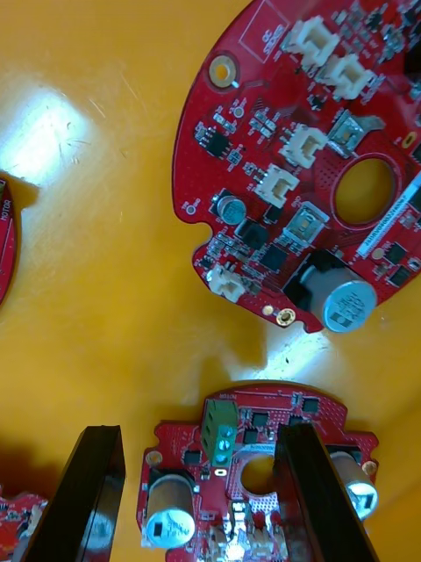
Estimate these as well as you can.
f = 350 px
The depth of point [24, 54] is 84 mm.
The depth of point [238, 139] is 81 mm.
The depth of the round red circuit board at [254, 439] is 124 mm.
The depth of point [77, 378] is 118 mm.
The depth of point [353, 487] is 114 mm.
